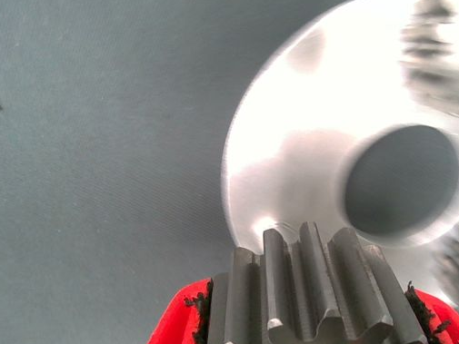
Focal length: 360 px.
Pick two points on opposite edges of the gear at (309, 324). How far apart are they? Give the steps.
Actual span ≈ 4.3 cm
Opposite edges: (210, 324), (418, 324)
Span in the image = 418 - 210 = 208 px
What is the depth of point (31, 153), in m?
0.129
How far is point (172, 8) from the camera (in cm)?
11.2
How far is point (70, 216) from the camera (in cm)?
14.2
